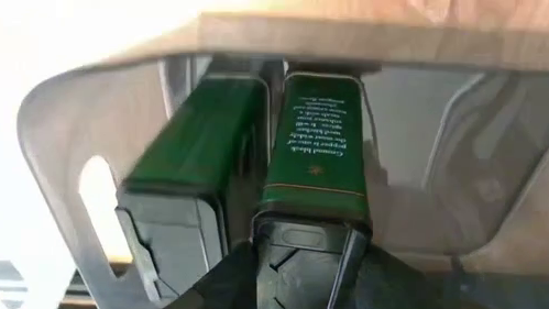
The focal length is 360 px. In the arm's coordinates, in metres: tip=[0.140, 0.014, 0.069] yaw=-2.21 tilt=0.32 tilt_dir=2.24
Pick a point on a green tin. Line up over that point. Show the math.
Green tin: pixel (314, 154)
Spot straight below the gripper: (303, 263)
Gap right in the picture ≈ 0.002 m
Gap up in the picture ≈ 0.029 m
Picture right, in the arm's axes = (cos(yaw), sin(yaw)) = (cos(-2.21), sin(-2.21)) = (-0.597, -0.803)
Picture up, in the arm's axes = (-sin(yaw), cos(yaw)) = (0.803, -0.597)
Move = gap right × picture right + gap up × picture up = 0.002 × (-0.597, -0.803) + 0.029 × (0.803, -0.597) = (0.022, -0.019) m
Goal = tip + move = (0.140, 0.014) + (0.022, -0.019) = (0.162, -0.005) m
Distance to move = √(0.022² + (-0.019)²) = 0.029 m
Lined up to begin with (within 0.02 m)? 0.029 ≥ 0.02, so no
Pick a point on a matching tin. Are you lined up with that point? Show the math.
Matching tin: pixel (195, 149)
Spot straight below the gripper: (303, 263)
Gap right in the picture ≈ -0.033 m
Gap up in the picture ≈ 0.029 m
Picture right, in the arm's axes = (cos(yaw), sin(yaw)) = (cos(-2.21), sin(-2.21)) = (-0.597, -0.803)
Picture up, in the arm's axes = (-sin(yaw), cos(yaw)) = (0.803, -0.597)
Move = gap right × picture right + gap up × picture up = -0.033 × (-0.597, -0.803) + 0.029 × (0.803, -0.597) = (0.043, 0.009) m
Goal = tip + move = (0.140, 0.014) + (0.043, 0.009) = (0.183, 0.023) m
Distance to move = √(0.043² + 0.009²) = 0.044 m
Lined up (within 0.02 m)? 0.044 ≥ 0.02, so no
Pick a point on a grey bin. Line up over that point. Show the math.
Grey bin: pixel (487, 188)
Spot straight below the gripper: (303, 263)
Gap right in the picture ≈ 0.093 m
Gap up in the picture ≈ -0.022 m, after correcting for the viewing angle (in raw pixels, the point is above the landing spot)
Picture right, in the arm's axes = (cos(yaw), sin(yaw)) = (cos(-2.21), sin(-2.21)) = (-0.597, -0.803)
Picture up, in the arm's axes = (-sin(yaw), cos(yaw)) = (0.803, -0.597)
Move = gap right × picture right + gap up × picture up = 0.093 × (-0.597, -0.803) + (-0.022) × (0.803, -0.597) = (-0.073, -0.062) m
Goal = tip + move = (0.140, 0.014) + (-0.073, -0.062) = (0.067, -0.048) m
Distance to move = √((-0.073)² + (-0.062)²) = 0.096 m
Lined up to begin with (within 0.02 m)? 0.096 ≥ 0.02, so no
